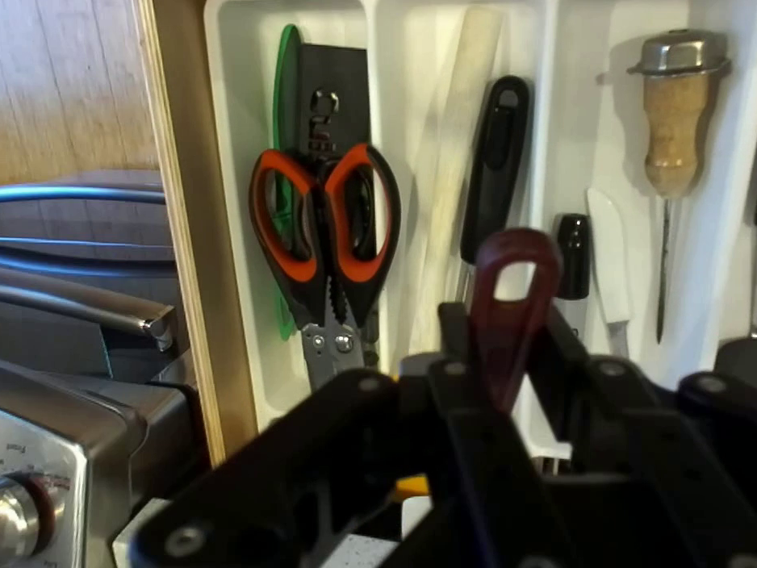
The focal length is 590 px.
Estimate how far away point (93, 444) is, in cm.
34.2
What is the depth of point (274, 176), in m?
0.37
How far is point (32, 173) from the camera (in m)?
1.57
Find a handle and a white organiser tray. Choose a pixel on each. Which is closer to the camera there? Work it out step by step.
Handle: at (499, 332), depth ≈ 15.4 cm
White organiser tray: at (549, 148), depth ≈ 31.3 cm
Depths: 15.4 < 31.3
Answer: handle
